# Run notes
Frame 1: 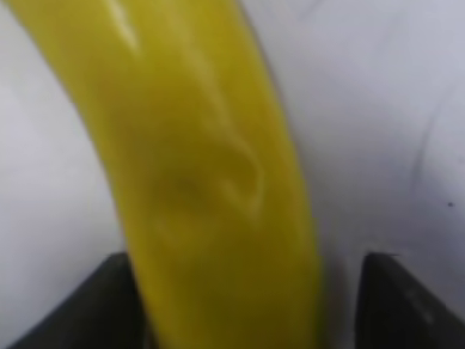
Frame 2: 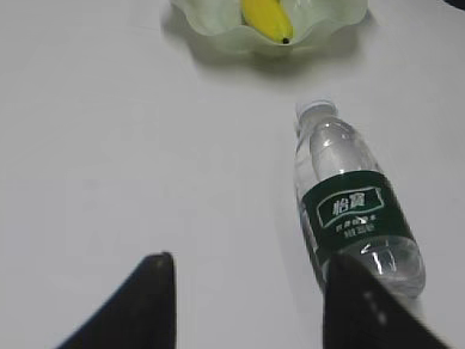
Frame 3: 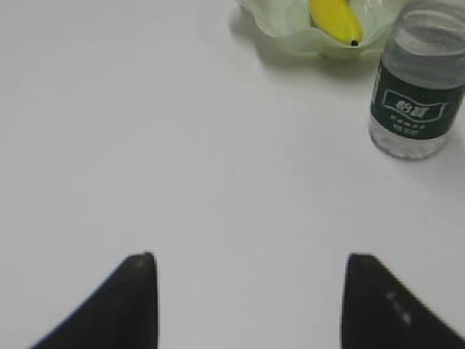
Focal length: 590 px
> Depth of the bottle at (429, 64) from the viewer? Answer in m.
I'd estimate 0.391 meters.
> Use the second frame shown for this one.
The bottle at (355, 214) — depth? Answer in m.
Approximately 0.379 meters.
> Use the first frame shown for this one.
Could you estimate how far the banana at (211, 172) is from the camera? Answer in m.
Around 0.100 meters.
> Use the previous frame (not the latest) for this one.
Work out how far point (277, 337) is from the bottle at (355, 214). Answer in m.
The distance is about 0.092 meters.
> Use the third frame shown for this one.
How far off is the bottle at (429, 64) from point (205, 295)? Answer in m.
Roughly 0.214 meters in a straight line.
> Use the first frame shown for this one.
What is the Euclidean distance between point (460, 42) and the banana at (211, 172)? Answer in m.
I'd say 0.068 meters.
